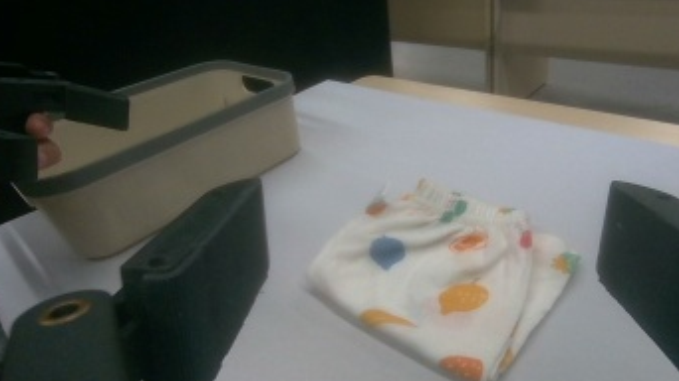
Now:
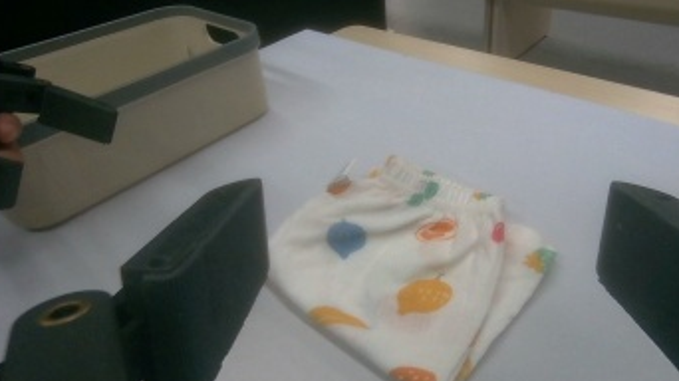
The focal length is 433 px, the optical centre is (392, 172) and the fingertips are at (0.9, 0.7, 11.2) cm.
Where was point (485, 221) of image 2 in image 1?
[513, 230]
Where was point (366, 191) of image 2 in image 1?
[401, 211]
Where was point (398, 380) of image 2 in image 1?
[447, 368]
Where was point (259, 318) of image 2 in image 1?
[310, 324]
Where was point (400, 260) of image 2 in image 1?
[438, 269]
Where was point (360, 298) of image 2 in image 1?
[405, 302]
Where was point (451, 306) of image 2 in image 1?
[489, 305]
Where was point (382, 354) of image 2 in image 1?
[430, 347]
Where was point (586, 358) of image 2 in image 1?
[617, 344]
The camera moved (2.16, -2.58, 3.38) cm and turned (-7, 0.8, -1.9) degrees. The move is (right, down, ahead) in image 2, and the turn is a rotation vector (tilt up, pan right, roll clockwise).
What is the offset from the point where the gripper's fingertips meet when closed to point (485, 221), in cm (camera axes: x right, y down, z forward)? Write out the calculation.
In image 1: (513, 230)
Lens distortion: small
Without the rotation = (513, 230) rotated by (7, -0.8, 1.9) degrees = (504, 180)
Disparity in y = 180 - 221 = -41 px
Pixels from centre = 180 - 172 = 8 px
Depth = (focal length * move down - pixels from centre * move ahead) / disparity = (433 * (-2.58) - 8 * 3.38) / (-41) = (-1117.14 - 27.04) / (-41) = -1144.18 / (-41) = 27.9 cm
Right of the camera = (x - centre x) * depth / focal length = (485 - 392) * 27.9 / 433 = 6.0 cm
Down from the camera = (y - centre y) * depth / focal length = (221 - 172) * 27.9 / 433 = 3.2 cm
Offset = (right, down, depth) - fingertips = (6.0, 3.2, 27.9) - (0.9, 0.7, 11.2) = (5.1, 2.5, 16.7) cm
If I closed now, would that point be between the fingertips? no
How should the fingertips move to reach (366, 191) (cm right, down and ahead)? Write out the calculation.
In image 1: (401, 211)
Lens distortion: small
Without the rotation = (401, 211) rotated by (7, -0.8, 1.9) degrees = (395, 158)
Disparity in y = 158 - 191 = -33 px
Pixels from centre = 158 - 172 = -14 px
Depth = (focal length * move down - pixels from centre * move ahead) / disparity = (433 * (-2.58) - (-14) * 3.38) / (-33) = (-1117.14 - (-47.32)) / (-33) = -1069.82 / (-33) = 32.4 cm
Right of the camera = (x - centre x) * depth / focal length = (366 - 392) * 32.4 / 433 = -1.9 cm
Down from the camera = (y - centre y) * depth / focal length = (191 - 172) * 32.4 / 433 = 1.4 cm
Offset = (right, down, depth) - fingertips = (-1.9, 1.4, 32.4) - (0.9, 0.7, 11.2) = (-2.8, 0.7, 21.2) cm
If I closed now, would that point be between the fingertips? no
